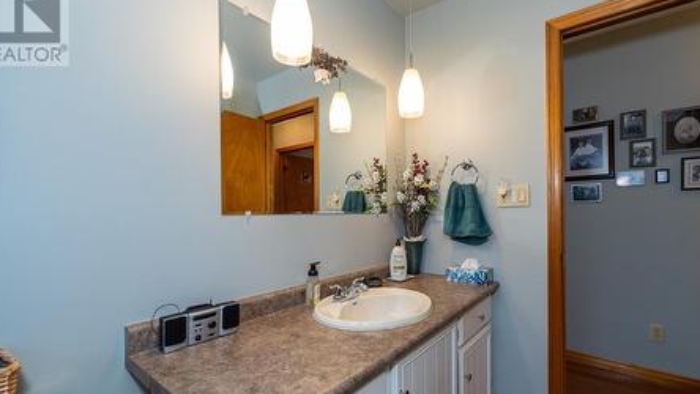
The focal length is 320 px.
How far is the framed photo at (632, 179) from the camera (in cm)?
225.8
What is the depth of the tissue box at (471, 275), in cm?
178.1
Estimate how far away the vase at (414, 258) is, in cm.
199.5
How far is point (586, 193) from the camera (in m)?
2.437
